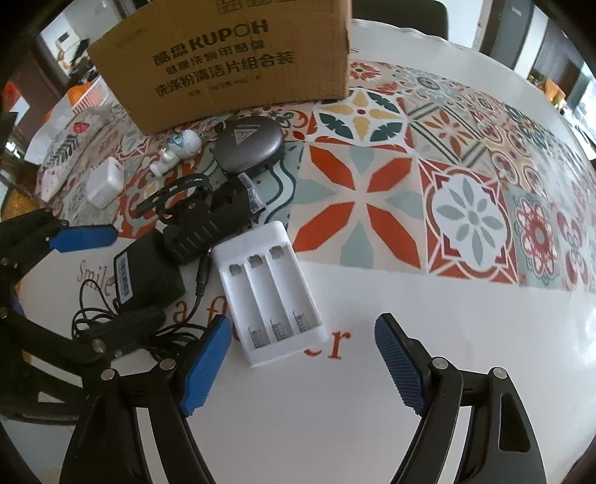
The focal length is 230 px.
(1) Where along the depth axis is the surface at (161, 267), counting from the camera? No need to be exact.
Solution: The depth is 119 mm.
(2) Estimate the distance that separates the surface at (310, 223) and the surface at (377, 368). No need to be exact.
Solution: Just about 99 mm.
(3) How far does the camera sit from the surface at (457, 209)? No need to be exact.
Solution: Roughly 141 mm from the viewpoint.
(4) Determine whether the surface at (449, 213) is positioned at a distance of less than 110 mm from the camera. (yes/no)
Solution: No.
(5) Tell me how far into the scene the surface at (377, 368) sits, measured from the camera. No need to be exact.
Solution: I'd estimate 117 mm.
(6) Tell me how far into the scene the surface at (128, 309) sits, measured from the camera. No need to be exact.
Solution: About 109 mm from the camera.
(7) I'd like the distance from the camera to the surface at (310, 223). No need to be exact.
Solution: I'd estimate 148 mm.
